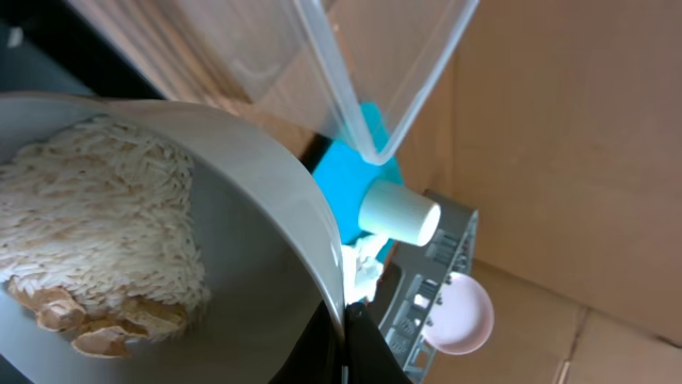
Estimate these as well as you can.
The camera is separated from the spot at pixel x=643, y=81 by eighteen inches.
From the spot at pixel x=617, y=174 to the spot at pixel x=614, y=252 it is eleven inches.
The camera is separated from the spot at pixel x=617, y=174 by twenty-three inches.
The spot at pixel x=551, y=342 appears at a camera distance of forty-three inches.
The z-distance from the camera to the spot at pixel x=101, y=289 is five inches.
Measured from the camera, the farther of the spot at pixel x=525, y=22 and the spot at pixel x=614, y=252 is the spot at pixel x=614, y=252.
